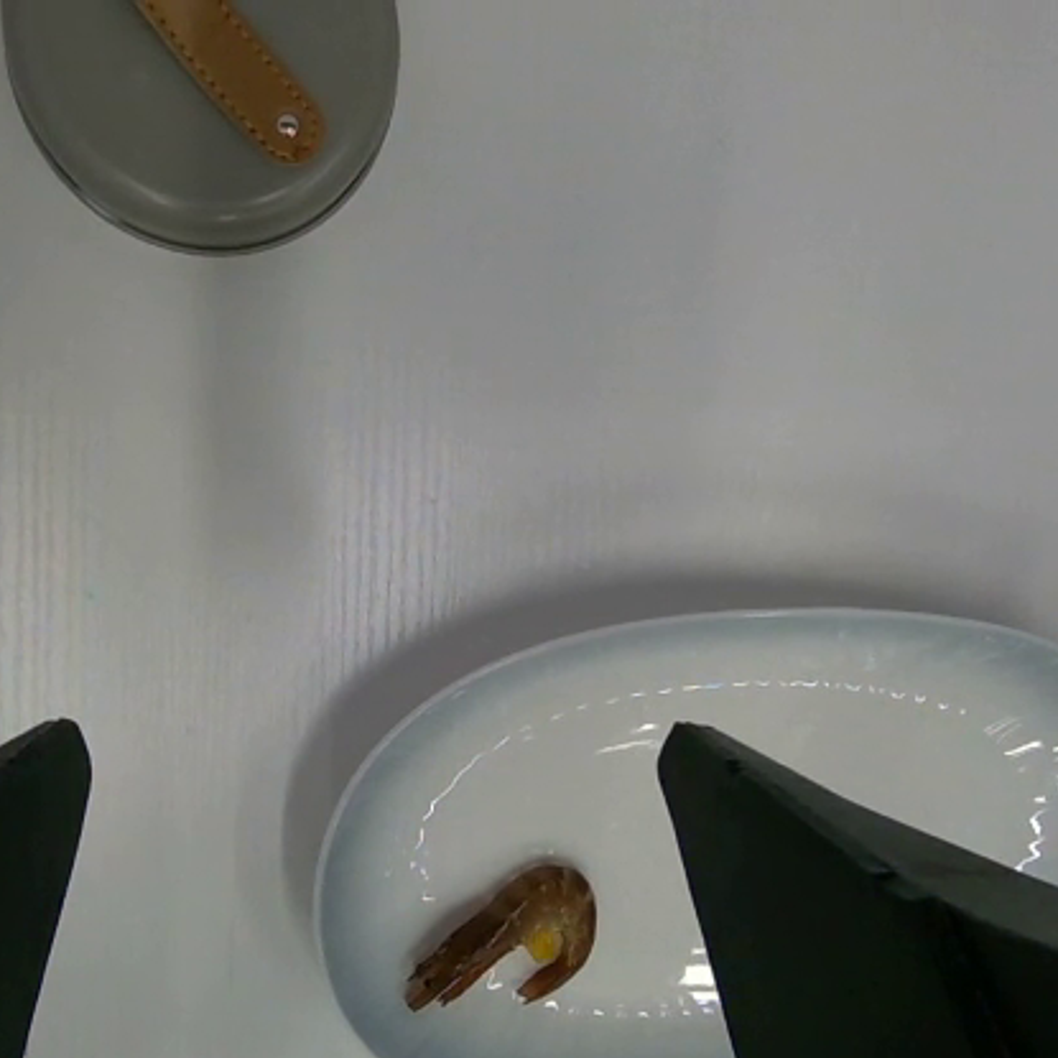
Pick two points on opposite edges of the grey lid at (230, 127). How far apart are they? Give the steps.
Actual span ≈ 9.8 cm
Endpoints: (29, 127), (388, 127)
Span in pixels = 388 − 29 = 359 px
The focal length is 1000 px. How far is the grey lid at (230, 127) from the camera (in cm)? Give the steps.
Depth = focal length × actual span ÷ span in pixels = 1000 × 9.8 ÷ 359 = 27.3 cm
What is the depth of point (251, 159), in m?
0.270
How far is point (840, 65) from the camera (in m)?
0.315
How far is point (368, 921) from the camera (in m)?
0.325
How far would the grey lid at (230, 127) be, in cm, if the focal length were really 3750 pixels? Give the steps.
Depth = focal length × actual span ÷ span in pixels = 3750 × 9.8 ÷ 359 = 102.4 cm
